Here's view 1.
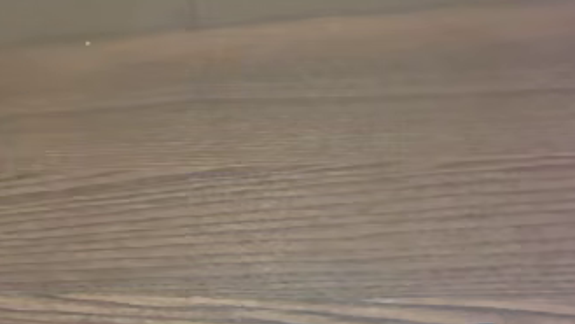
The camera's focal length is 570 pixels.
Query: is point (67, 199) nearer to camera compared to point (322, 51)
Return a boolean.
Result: true
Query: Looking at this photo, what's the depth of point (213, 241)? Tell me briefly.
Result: 35.4 centimeters.
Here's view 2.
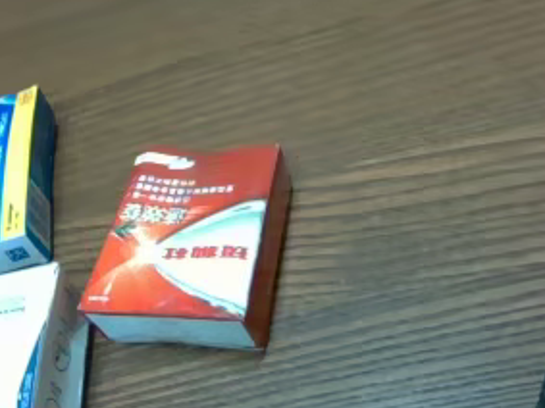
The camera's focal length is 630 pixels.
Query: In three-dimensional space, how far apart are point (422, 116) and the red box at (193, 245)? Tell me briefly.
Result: Close to 13.8 centimeters.
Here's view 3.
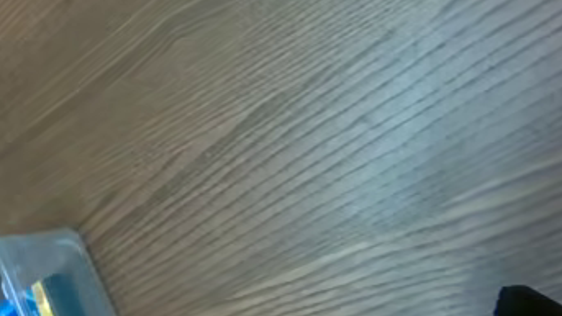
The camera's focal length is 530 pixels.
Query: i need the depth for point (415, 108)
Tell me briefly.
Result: Looks like 36.4 centimeters.
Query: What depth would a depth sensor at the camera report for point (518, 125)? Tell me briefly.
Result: Close to 34.4 centimeters.
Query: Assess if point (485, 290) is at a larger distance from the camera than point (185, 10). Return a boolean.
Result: false
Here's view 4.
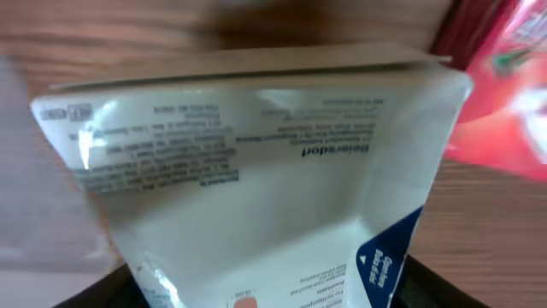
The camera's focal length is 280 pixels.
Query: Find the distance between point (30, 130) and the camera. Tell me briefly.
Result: 14.4 centimeters from the camera.
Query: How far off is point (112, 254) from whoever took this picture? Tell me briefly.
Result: Roughly 20.0 centimeters.
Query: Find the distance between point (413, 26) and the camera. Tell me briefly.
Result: 10.3 centimeters, roughly.
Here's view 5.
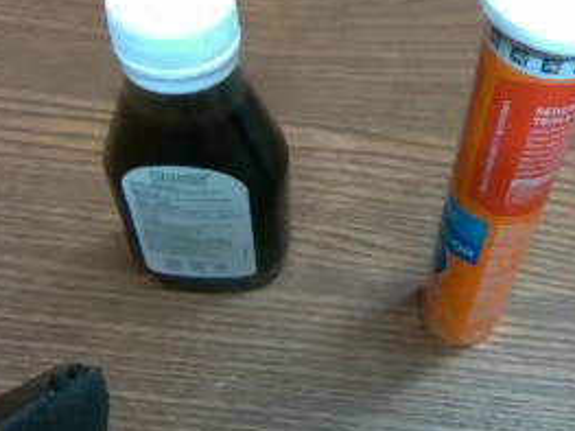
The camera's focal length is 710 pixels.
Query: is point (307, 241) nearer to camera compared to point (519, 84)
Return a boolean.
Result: false
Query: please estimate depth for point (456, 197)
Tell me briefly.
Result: That's 18.6 centimeters.
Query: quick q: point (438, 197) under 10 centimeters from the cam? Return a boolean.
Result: false
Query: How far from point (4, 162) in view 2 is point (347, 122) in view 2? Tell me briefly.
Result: roughly 17.8 centimeters
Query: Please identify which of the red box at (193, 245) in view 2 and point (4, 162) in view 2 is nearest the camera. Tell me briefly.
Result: Should be the red box at (193, 245) in view 2.
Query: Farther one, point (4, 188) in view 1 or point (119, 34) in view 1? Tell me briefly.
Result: Point (119, 34) in view 1 lies farther out.
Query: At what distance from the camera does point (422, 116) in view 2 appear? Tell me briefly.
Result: Roughly 31.6 centimeters from the viewpoint.
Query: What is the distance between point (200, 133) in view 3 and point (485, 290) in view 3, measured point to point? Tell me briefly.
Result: Looks like 22.8 centimeters.
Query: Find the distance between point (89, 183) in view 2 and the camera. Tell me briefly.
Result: About 33.6 centimeters.
